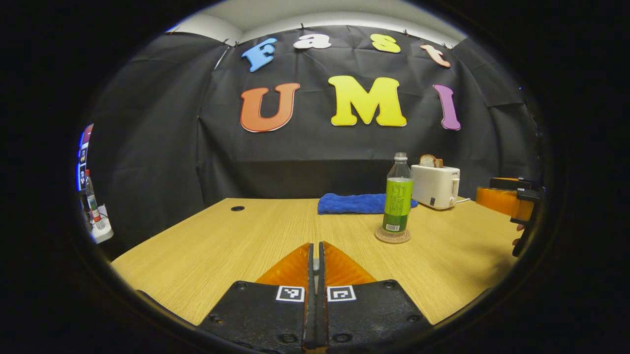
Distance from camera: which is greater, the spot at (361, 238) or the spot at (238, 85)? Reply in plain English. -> That's the spot at (238, 85).
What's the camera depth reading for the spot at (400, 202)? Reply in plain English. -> The depth is 0.274 meters.
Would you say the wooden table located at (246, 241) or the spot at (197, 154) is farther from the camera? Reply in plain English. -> Probably the spot at (197, 154).
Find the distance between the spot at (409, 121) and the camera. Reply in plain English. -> Estimated at 0.536 meters.
